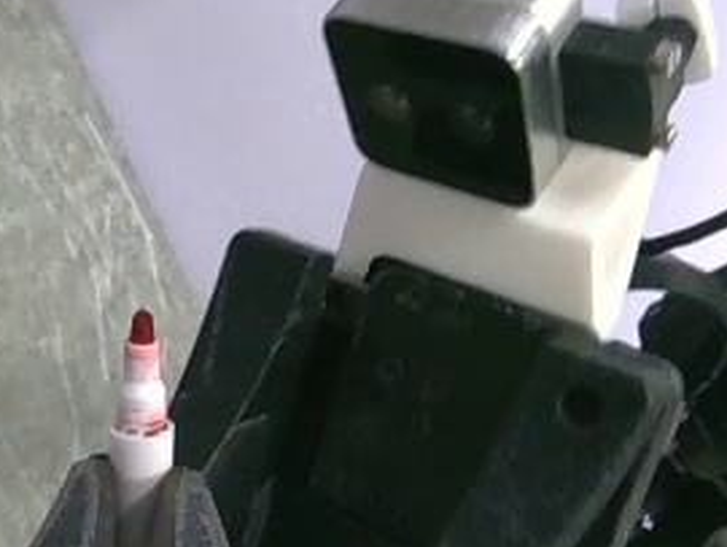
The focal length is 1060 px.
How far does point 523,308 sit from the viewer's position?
0.20 m

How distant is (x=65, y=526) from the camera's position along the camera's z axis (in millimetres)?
110

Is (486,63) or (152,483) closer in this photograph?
(152,483)

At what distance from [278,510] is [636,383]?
0.252ft

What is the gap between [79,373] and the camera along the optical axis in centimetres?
57.3

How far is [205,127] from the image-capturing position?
31.98 inches

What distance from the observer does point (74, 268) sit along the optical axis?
624 mm

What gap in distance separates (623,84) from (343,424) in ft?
0.26

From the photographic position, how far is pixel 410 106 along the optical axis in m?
0.20

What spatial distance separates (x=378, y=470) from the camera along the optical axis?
20.1cm

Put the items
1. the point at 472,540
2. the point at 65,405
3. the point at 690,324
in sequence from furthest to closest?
the point at 65,405, the point at 690,324, the point at 472,540

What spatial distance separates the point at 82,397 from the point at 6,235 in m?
0.10

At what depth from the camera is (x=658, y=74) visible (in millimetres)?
188

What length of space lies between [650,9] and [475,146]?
0.121 feet

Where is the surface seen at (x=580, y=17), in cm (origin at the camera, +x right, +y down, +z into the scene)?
(3.7, -4.4, 19.5)

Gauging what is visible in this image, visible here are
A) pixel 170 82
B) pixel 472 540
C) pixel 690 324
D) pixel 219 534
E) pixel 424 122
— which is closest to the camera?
pixel 219 534

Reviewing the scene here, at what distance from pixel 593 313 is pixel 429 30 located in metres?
0.06

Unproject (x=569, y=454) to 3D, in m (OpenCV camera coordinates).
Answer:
(0.033, 0.030, 0.179)

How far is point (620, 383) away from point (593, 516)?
0.02 meters

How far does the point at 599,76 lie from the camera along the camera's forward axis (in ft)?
0.62

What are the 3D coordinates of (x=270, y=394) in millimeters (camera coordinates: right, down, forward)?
(-18, 23, 200)

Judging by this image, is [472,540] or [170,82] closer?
[472,540]

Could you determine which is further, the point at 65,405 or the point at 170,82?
the point at 170,82
